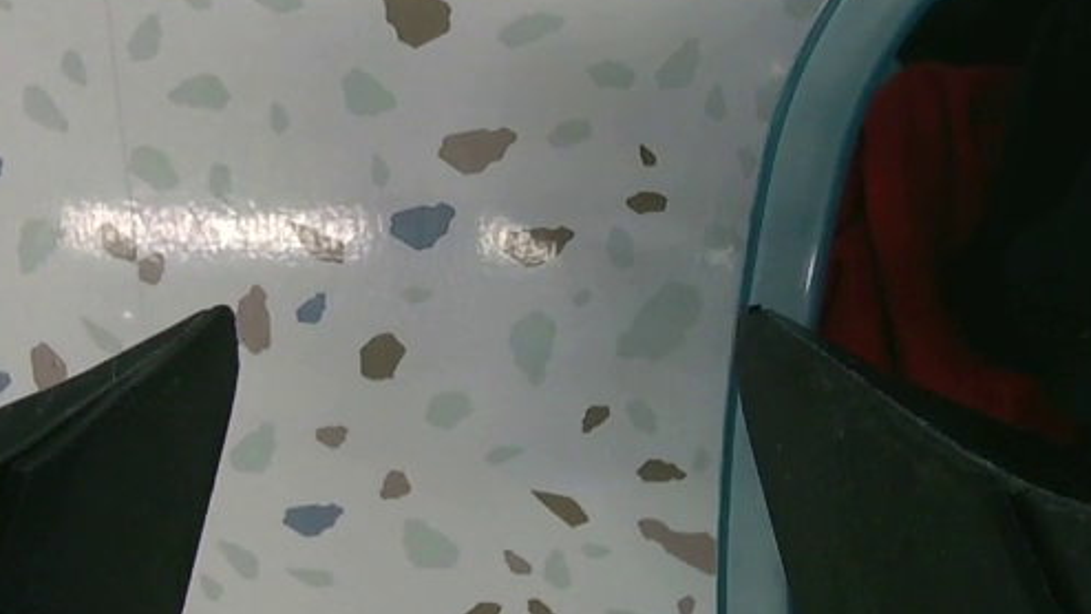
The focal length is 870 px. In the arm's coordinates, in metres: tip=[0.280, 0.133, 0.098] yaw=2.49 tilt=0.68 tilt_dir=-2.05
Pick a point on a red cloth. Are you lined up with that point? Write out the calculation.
Red cloth: pixel (924, 171)
Going straight down, the gripper lands at: (535, 226)
Error right in the picture ≈ 0.080 m
Error up in the picture ≈ 0.024 m
Picture right, in the arm's axes = (cos(yaw), sin(yaw)) = (cos(2.49), sin(2.49)) = (-0.795, 0.606)
Picture up, in the arm's axes = (-sin(yaw), cos(yaw)) = (-0.606, -0.795)
Move = error right × picture right + error up × picture up = 0.080 × (-0.795, 0.606) + 0.024 × (-0.606, -0.795) = (-0.078, 0.029) m
Goal = tip + move = (0.280, 0.133) + (-0.078, 0.029) = (0.202, 0.162) m
Length of the move = √((-0.078)² + 0.029²) = 0.083 m
Lined up (within 0.02 m)? 0.083 ≥ 0.02, so no
